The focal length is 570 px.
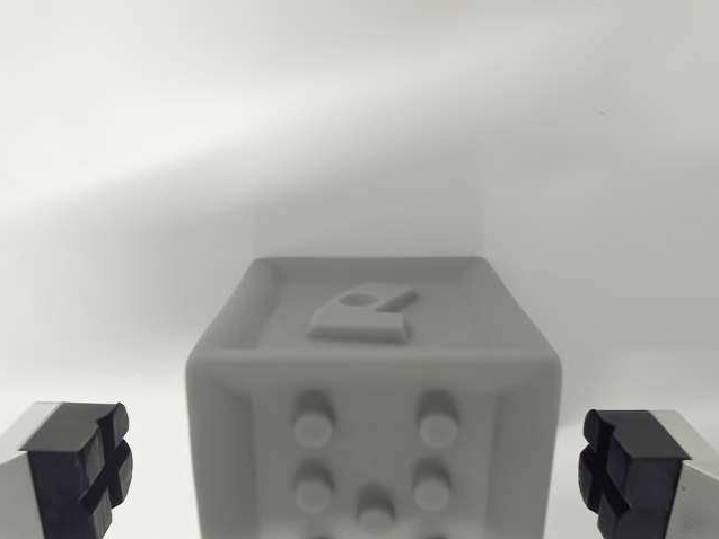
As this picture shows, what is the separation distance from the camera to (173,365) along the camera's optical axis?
141mm

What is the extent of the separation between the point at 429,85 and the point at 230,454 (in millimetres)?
82

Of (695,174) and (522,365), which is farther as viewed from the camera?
(695,174)

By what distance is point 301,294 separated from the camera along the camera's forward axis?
12.0 cm

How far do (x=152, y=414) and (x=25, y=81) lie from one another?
82 mm

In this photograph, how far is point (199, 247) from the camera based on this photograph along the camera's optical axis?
0.433 feet

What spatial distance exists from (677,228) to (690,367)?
3.5 centimetres

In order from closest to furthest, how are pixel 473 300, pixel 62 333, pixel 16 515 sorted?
pixel 16 515, pixel 473 300, pixel 62 333

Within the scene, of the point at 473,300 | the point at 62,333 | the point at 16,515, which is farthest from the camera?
the point at 62,333

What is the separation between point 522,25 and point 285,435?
92 mm

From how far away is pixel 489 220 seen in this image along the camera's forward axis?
0.128 m

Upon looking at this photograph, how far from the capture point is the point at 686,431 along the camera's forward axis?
95 millimetres

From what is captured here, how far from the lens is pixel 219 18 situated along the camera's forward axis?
4.63 inches

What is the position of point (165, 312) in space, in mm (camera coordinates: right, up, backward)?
(-46, -10, -137)

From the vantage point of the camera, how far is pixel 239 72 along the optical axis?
12.0 cm

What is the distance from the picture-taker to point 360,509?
0.095m

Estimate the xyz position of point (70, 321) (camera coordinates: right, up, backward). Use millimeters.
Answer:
(-69, -13, -138)

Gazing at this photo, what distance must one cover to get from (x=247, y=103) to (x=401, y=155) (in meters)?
0.034

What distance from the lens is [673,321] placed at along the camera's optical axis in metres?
0.134

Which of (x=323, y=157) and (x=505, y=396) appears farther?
(x=323, y=157)

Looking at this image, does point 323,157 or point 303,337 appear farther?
point 323,157

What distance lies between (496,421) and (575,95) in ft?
0.235

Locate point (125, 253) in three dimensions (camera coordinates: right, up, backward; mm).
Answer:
(-54, 4, -133)
